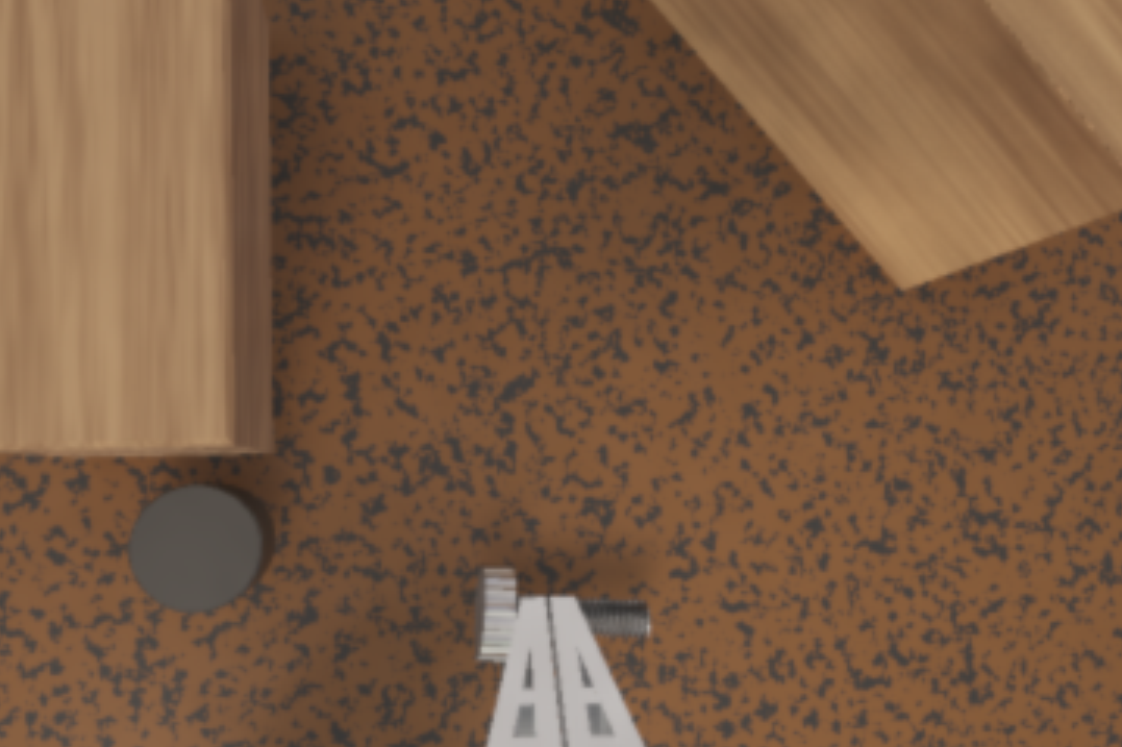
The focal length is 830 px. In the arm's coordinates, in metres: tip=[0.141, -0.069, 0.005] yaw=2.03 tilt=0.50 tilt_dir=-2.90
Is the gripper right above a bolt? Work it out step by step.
Bolt: at (504, 611)
Going straight down, the gripper lands at: (511, 581)
Offset right in the picture ≈ -0.002 m
Offset up in the picture ≈ -0.007 m
Picture right, in the arm's axes = (cos(yaw), sin(yaw)) = (cos(2.03), sin(2.03)) = (-0.443, 0.896)
Picture up, in the arm's axes = (-sin(yaw), cos(yaw)) = (-0.896, -0.443)
Move = offset right × picture right + offset up × picture up = -0.002 × (-0.443, 0.896) + (-0.007) × (-0.896, -0.443) = (0.007, 0.001) m
New position = tip + move = (0.141, -0.069) + (0.007, 0.001) = (0.148, -0.068) m
Length of the move = √(0.007² + 0.001²) = 0.007 m
Lined up (within 0.02 m)? 0.007 < 0.02, so yes
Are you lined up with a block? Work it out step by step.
Block: at (117, 170)
Going straight down, the gripper lands at: (511, 581)
Offset right in the picture ≈ -0.081 m
Offset up in the picture ≈ 0.085 m
Picture right, in the arm's axes = (cos(yaw), sin(yaw)) = (cos(2.03), sin(2.03)) = (-0.443, 0.896)
Picture up, in the arm's axes = (-sin(yaw), cos(yaw)) = (-0.896, -0.443)
Move = offset right × picture right + offset up × picture up = -0.081 × (-0.443, 0.896) + 0.085 × (-0.896, -0.443) = (-0.040, -0.110) m
New position = tip + move = (0.141, -0.069) + (-0.040, -0.110) = (0.101, -0.179) m
Length of the move = √((-0.040)² + (-0.110)²) = 0.117 m
Lined up (within 0.02 m)? 0.117 ≥ 0.02, so no
